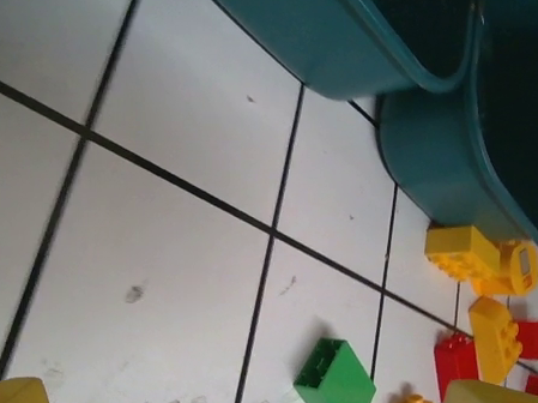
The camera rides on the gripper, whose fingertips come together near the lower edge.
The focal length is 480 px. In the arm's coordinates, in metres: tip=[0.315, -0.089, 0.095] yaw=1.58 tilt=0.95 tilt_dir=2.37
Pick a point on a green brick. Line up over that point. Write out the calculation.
Green brick: pixel (334, 388)
Going straight down, the gripper lands at: (59, 362)
Offset right in the image ≈ 0.127 m
Offset up in the image ≈ -0.020 m
Image right, in the arm's axes = (cos(yaw), sin(yaw)) = (cos(1.58), sin(1.58)) = (-0.009, 1.000)
Image up, in the arm's axes = (-sin(yaw), cos(yaw)) = (-1.000, -0.009)
Move = offset right × image right + offset up × image up = 0.127 × (-0.009, 1.000) + (-0.020) × (-1.000, -0.009) = (0.019, 0.127) m
Goal = tip + move = (0.315, -0.089) + (0.019, 0.127) = (0.334, 0.038) m
Length of the move = √(0.019² + 0.127²) = 0.128 m
Lined up to begin with (within 0.02 m)? 0.128 ≥ 0.02, so no
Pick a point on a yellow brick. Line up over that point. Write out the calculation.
Yellow brick: pixel (495, 329)
Going straight down, the gripper lands at: (59, 362)
Offset right in the image ≈ 0.321 m
Offset up in the image ≈ 0.000 m
Image right, in the arm's axes = (cos(yaw), sin(yaw)) = (cos(1.58), sin(1.58)) = (-0.009, 1.000)
Image up, in the arm's axes = (-sin(yaw), cos(yaw)) = (-1.000, -0.009)
Move = offset right × image right + offset up × image up = 0.321 × (-0.009, 1.000) + 0.000 × (-1.000, -0.009) = (-0.003, 0.321) m
Goal = tip + move = (0.315, -0.089) + (-0.003, 0.321) = (0.312, 0.232) m
Length of the move = √((-0.003)² + 0.321²) = 0.321 m
Lined up to begin with (within 0.02 m)? 0.321 ≥ 0.02, so no
